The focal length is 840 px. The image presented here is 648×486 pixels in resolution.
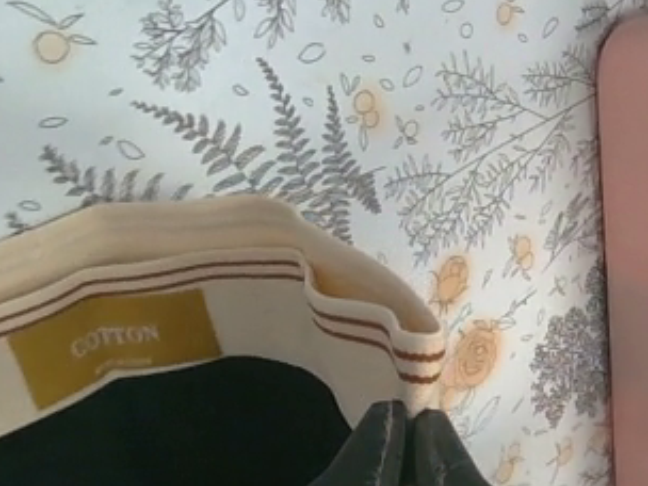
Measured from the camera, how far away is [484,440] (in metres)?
0.365

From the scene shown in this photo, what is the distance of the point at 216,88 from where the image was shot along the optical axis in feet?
0.850

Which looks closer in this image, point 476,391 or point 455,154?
point 455,154

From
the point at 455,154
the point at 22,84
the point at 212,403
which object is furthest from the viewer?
the point at 455,154

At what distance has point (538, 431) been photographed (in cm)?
38.9

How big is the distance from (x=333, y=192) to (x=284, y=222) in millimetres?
63

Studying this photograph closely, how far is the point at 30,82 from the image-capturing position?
22.7cm

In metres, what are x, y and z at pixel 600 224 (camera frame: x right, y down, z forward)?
(0.132, -0.009, 0.393)

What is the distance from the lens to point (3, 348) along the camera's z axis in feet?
0.738

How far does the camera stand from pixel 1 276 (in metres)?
0.224

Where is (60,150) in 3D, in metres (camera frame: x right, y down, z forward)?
(-0.069, -0.024, 0.234)

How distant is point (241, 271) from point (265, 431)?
0.063 m

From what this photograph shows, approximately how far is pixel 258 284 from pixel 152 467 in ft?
0.220

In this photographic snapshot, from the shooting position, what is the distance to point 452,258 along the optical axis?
33.3 centimetres

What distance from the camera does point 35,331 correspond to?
0.229 meters

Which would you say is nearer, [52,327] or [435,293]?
[52,327]

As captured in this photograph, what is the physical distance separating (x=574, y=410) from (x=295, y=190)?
0.208 metres

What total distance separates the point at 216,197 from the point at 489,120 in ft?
0.445

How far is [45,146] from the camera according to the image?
231 millimetres

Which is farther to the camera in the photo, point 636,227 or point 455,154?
point 636,227

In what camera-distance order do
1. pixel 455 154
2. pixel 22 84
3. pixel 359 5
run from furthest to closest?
pixel 455 154 > pixel 359 5 > pixel 22 84

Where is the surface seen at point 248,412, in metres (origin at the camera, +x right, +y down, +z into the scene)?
(-0.024, 0.054, 0.264)

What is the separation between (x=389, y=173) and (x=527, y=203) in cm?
8.2
